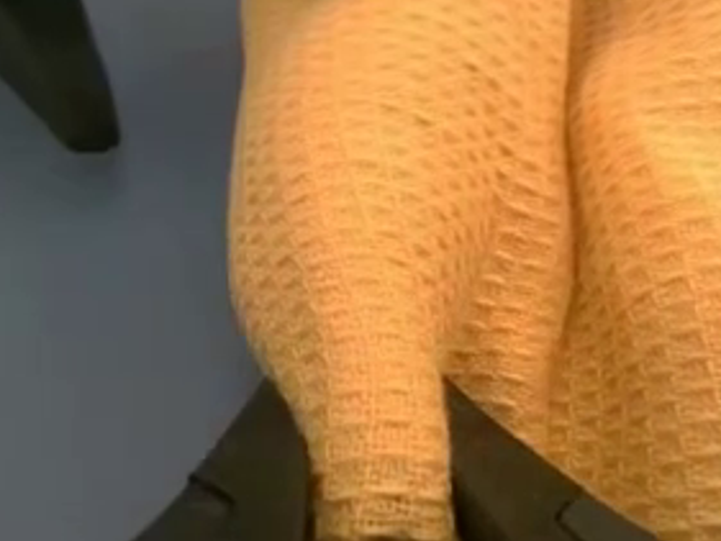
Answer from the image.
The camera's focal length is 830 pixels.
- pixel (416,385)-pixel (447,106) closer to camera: pixel (416,385)
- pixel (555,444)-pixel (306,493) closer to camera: pixel (306,493)
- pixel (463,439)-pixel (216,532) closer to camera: pixel (216,532)
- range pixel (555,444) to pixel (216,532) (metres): 0.062
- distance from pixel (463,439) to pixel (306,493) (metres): 0.020
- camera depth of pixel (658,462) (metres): 0.104
